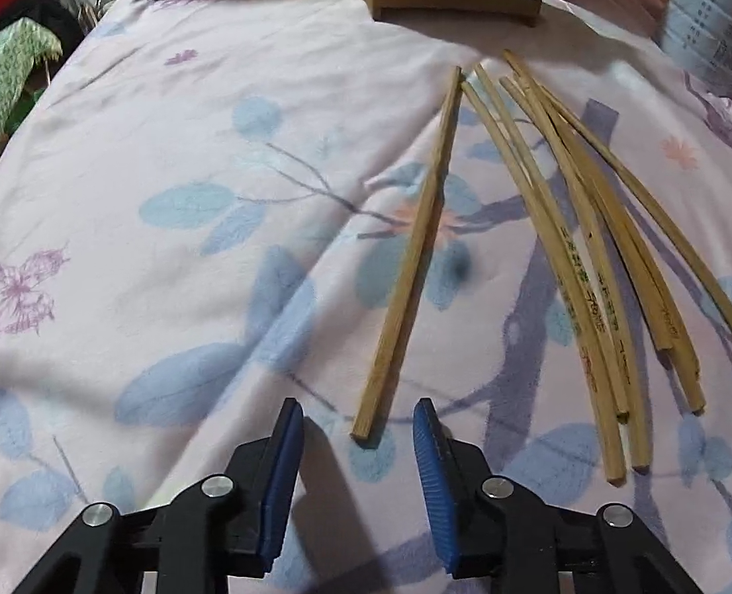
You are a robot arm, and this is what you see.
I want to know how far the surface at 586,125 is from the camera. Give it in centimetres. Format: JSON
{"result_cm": 20.5}
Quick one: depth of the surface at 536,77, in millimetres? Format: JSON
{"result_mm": 226}
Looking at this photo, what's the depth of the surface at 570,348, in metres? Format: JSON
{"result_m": 0.140}
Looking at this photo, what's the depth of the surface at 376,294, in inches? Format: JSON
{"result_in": 5.9}
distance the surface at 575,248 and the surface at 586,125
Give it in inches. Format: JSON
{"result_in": 4.1}
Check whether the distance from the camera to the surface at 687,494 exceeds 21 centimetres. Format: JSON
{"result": false}
